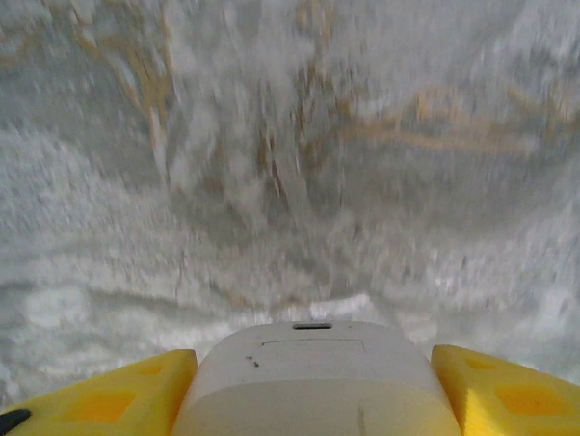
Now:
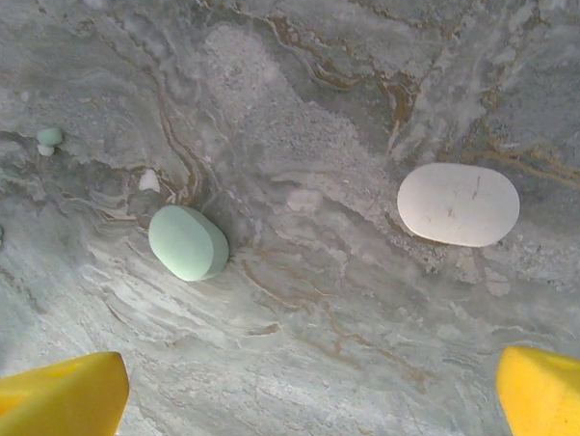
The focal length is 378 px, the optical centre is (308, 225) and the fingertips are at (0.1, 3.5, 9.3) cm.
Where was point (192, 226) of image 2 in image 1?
out of view
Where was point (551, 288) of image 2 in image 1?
[492, 313]
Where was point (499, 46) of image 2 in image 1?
out of view
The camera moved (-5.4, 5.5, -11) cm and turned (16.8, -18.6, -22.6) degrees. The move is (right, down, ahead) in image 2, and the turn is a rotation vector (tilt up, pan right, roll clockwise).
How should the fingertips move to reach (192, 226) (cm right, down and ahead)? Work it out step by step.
In image 1: out of view, so can't triangulate
Depth by eye ≈ 25.1 cm
Right of the camera = (x - centre x) × depth / focal length = (192 - 308) × 25.1 / 378 = -7.7 cm
Down from the camera = (y - centre y) × depth / focal length = (226 - 225) × 25.1 / 378 = 0.1 cm
From the fingertips = (right, down, depth) - fingertips = (-7.7, 0.1, 25.1) - (0.1, 3.5, 9.3) = (-7.8, -3.4, 15.8) cm
Between the fingers? no
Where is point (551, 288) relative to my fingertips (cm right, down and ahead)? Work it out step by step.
In image 1: (492, 313)
Lens distortion: small
With the camera's turn undone = (492, 313) rotated by (-16.8, 18.6, 22.6) degrees = (629, 615)
Shift in y = 615 - 288 = 327 px
Pixels from centre = 615 - 225 = 390 px
Depth = (focal length × move down - pixels from centre × move ahead) / shift = (378 × 5.5 - 390 × (-11)) / 327 = (2079 - (-4290)) / 327 = 6369 / 327 = 19.5 cm
Right of the camera ≈ 12.7 cm
Down from the camera ≈ 3.3 cm
From the fingertips = (right, down, depth) - fingertips = (12.7, 3.3, 19.5) - (0.1, 3.5, 9.3) = (12.6, -0.2, 10.2) cm
Between the fingers? no
